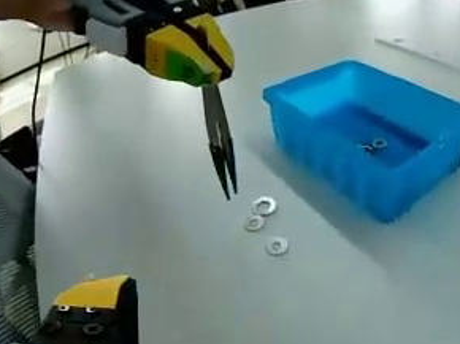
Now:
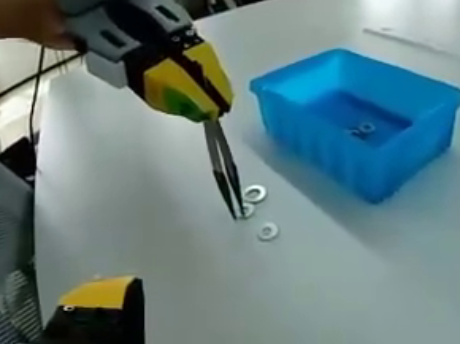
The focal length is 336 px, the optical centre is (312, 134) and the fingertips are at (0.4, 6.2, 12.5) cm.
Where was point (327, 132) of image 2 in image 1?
[340, 146]
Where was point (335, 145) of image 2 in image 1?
[347, 160]
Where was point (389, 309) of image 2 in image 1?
[397, 328]
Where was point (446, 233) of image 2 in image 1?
[455, 254]
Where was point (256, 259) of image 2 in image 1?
[264, 272]
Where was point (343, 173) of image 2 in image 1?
[355, 190]
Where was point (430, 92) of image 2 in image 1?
[446, 112]
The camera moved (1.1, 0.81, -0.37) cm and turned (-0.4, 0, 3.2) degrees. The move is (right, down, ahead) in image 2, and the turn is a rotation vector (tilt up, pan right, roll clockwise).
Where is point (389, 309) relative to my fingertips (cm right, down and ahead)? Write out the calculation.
In image 1: (397, 328)
Lens distortion: too large to triangulate
Depth ≈ 17.0 cm
Right of the camera ≈ 4.4 cm
Down from the camera ≈ 10.0 cm
Offset = (right, down, depth) − fingertips = (4.4, 10.0, 17.0) − (0.4, 6.2, 12.5) = (4.0, 3.8, 4.5) cm
Is that point where the fingertips would close? no
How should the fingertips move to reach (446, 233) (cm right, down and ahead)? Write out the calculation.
In image 1: (455, 254)
Lens distortion: too large to triangulate
Depth ≈ 20.9 cm
Right of the camera ≈ 9.1 cm
Down from the camera ≈ 6.8 cm
Offset = (right, down, depth) − fingertips = (9.1, 6.8, 20.9) − (0.4, 6.2, 12.5) = (8.7, 0.6, 8.4) cm
Is that point where the fingertips would close? no
